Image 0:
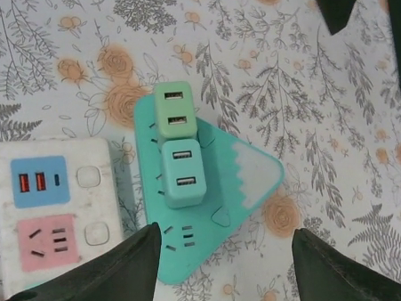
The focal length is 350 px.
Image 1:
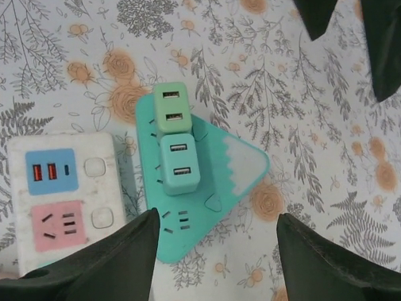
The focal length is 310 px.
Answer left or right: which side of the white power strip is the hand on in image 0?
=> Right.
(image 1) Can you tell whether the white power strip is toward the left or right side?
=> Left.
